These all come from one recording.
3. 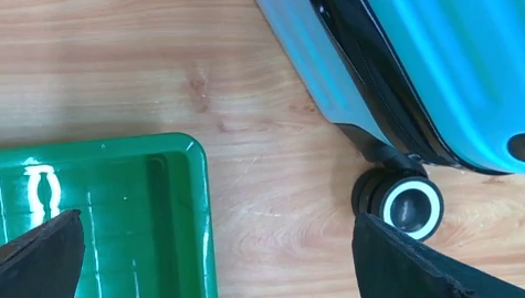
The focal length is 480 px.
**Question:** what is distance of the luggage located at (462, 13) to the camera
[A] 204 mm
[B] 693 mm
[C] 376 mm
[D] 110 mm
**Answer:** [A] 204 mm

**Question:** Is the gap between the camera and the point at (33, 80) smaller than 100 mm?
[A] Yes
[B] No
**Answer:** [B] No

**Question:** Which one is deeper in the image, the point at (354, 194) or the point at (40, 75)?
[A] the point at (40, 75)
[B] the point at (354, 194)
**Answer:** [B] the point at (354, 194)

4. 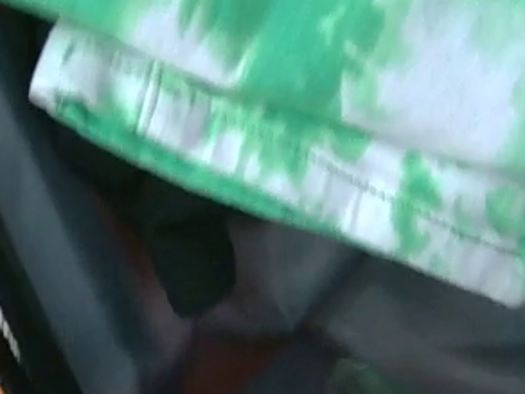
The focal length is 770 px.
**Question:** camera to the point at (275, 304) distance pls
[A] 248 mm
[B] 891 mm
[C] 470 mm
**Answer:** [A] 248 mm

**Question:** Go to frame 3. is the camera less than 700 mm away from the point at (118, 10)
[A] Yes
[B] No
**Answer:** [A] Yes

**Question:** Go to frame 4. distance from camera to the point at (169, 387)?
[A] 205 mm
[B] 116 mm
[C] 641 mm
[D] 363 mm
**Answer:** [A] 205 mm

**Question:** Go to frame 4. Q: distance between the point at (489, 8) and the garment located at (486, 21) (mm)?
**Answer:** 3 mm.

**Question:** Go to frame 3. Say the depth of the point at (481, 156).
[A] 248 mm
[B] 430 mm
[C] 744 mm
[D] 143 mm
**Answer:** [A] 248 mm

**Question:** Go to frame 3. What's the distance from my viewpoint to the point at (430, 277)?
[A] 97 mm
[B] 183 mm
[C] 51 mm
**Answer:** [A] 97 mm

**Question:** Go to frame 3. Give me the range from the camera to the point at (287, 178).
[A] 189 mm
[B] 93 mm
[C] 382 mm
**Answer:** [C] 382 mm

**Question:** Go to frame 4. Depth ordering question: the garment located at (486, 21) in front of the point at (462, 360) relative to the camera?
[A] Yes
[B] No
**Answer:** [A] Yes

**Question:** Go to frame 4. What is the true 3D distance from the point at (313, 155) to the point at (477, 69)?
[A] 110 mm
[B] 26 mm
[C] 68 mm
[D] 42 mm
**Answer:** [D] 42 mm

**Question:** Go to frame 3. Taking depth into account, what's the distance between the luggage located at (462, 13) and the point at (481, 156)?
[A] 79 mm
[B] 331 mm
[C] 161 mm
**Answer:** [A] 79 mm

